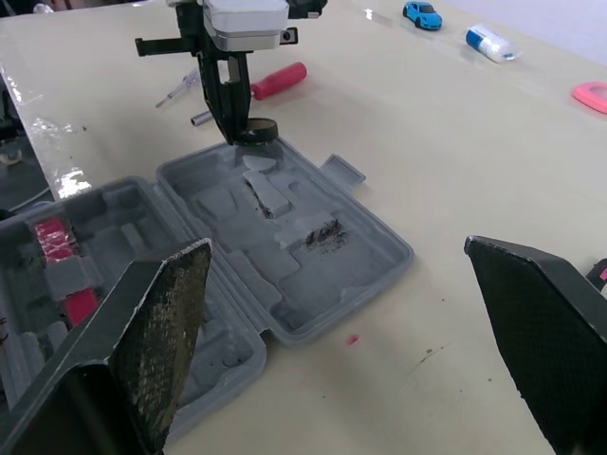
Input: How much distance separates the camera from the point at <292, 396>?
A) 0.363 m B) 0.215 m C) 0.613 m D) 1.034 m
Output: B
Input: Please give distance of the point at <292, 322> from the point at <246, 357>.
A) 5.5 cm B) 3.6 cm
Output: B
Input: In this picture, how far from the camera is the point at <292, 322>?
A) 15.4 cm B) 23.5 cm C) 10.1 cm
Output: B
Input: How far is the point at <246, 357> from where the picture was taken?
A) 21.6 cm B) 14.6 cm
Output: A
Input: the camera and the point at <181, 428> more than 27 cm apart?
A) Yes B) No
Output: B
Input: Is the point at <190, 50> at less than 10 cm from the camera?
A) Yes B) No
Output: B
